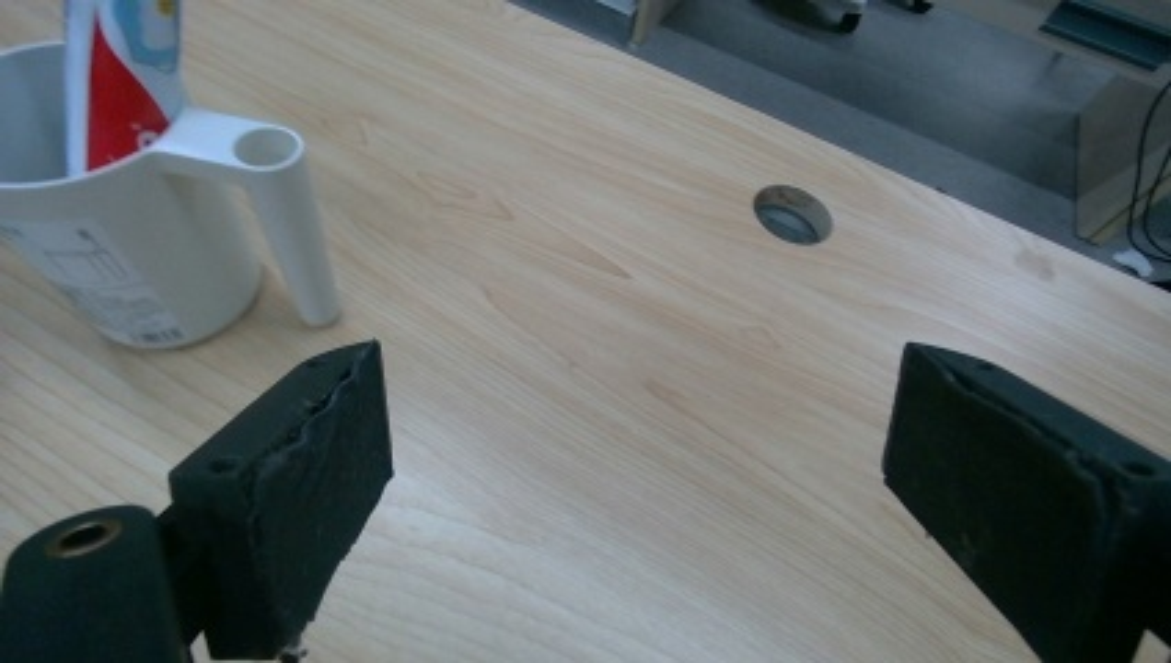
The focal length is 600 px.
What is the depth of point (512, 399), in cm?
26.7
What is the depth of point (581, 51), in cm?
42.8
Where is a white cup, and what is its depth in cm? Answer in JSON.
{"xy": [128, 230], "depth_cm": 19.9}
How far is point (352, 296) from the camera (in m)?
0.28
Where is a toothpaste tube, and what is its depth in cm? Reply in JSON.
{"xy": [122, 87], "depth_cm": 18.2}
